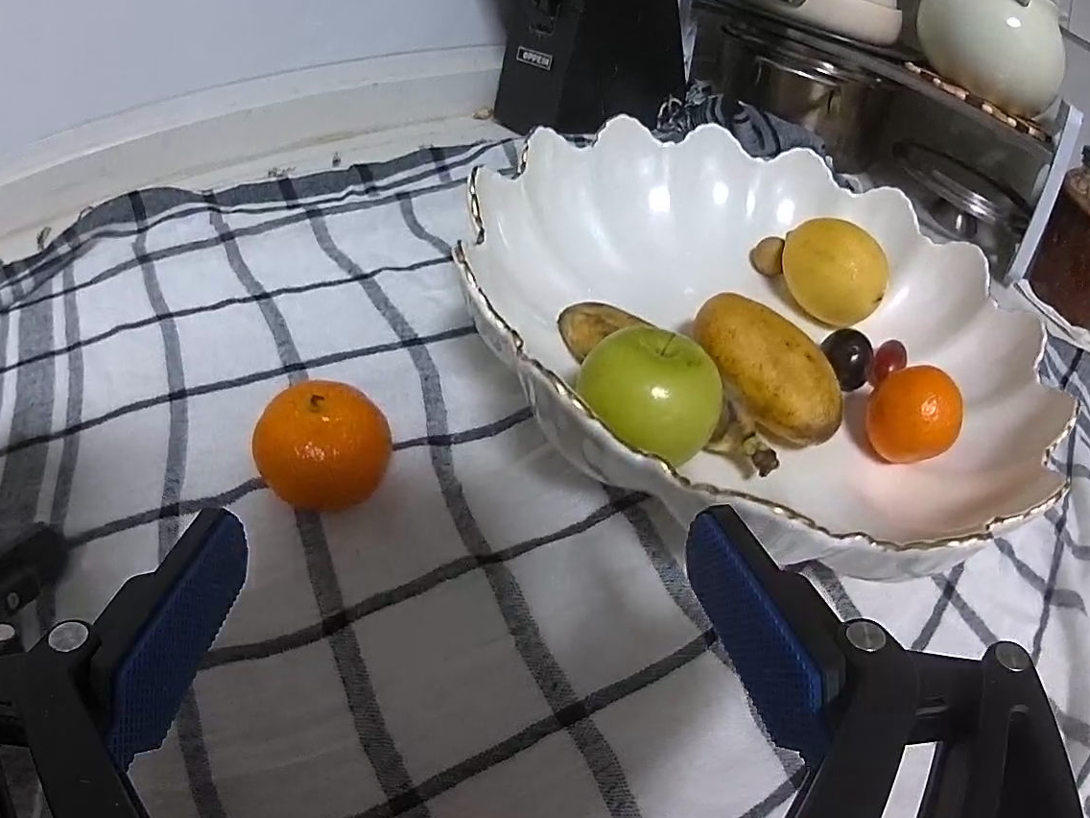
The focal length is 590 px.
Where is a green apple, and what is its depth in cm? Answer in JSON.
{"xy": [650, 393], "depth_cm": 17.3}
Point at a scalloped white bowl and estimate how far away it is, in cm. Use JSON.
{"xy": [650, 182], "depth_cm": 31.8}
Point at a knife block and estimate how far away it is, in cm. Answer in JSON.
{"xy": [591, 19], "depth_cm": 39.5}
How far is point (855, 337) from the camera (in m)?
0.23
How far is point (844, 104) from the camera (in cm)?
43.3
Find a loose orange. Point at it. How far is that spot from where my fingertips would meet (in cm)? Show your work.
Where the fingertips would meet: at (470, 508), depth ~ 12.9 cm
Loose orange: at (321, 444), depth ~ 18.4 cm
Forward = object depth - fingertip depth = 18.4 - 12.9 = 5.5 cm
Right of the fingertips ~ -4.7 cm
Down from the fingertips ~ -0.5 cm
Distance = sqrt(forward**2 + right**2 + down**2) = sqrt(5.5**2 + (-4.7)**2 + (-0.5)**2) = 7.3 cm
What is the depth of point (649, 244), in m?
0.32
